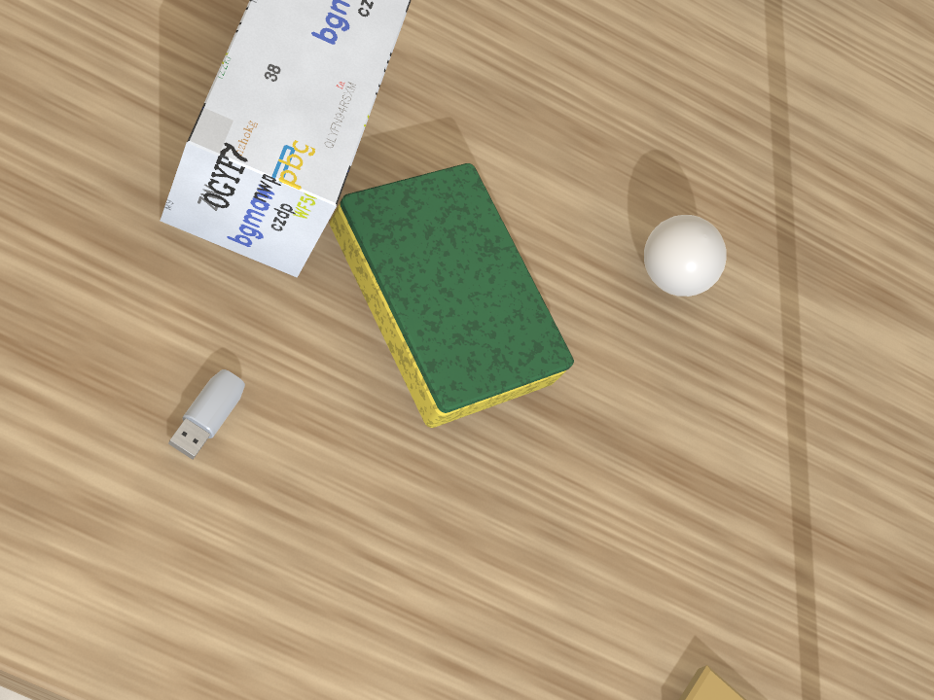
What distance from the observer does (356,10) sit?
61.3 cm

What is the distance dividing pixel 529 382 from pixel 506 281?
0.159 feet

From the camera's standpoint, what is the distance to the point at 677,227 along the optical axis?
66.8 cm

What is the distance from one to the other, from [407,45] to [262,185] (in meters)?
0.167

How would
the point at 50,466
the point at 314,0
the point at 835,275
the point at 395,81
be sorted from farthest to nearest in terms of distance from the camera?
the point at 835,275 → the point at 395,81 → the point at 314,0 → the point at 50,466

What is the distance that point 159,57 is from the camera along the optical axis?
64.5cm

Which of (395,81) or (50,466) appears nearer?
(50,466)

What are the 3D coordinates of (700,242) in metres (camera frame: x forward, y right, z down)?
(0.663, 0.111, -0.051)

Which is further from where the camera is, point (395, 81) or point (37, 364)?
point (395, 81)

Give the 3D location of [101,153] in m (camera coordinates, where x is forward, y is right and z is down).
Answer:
(0.615, -0.161, -0.087)

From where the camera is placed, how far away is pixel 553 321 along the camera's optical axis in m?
0.633

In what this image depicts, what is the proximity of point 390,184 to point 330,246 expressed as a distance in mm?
40

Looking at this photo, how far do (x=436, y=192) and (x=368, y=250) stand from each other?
4.8 cm

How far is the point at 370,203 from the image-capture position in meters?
0.624

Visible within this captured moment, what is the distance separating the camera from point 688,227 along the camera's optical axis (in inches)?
26.25

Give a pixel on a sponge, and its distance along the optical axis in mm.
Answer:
(449,293), 619 mm

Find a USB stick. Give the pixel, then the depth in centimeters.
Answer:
[207, 412], 57.1 centimeters

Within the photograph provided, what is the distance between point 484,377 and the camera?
1.994 feet

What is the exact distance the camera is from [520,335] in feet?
2.045
